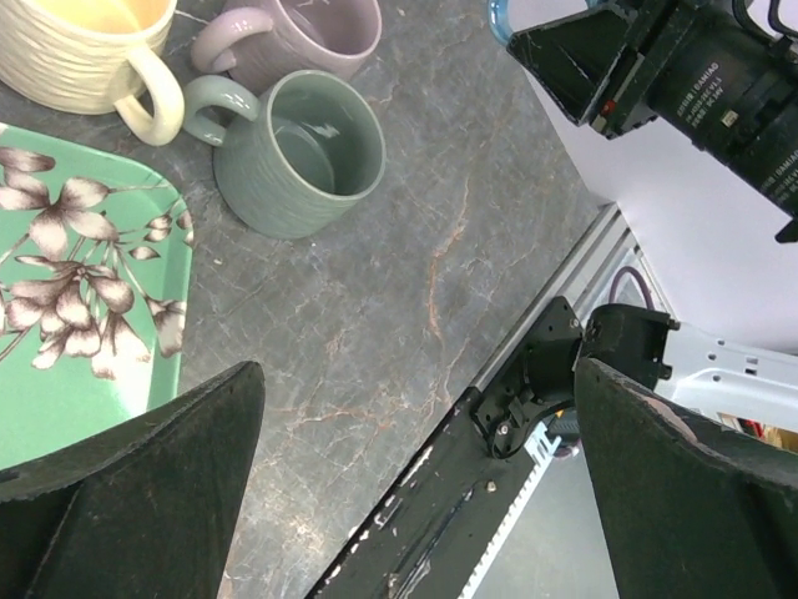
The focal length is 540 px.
Input: What are the components, in centimeters, of the vector that starts at the fingertips and ends at the glossy handle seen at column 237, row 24? Use camera axes x right, y down, z forward.
Output: (-11.6, -19.4, 19.1)
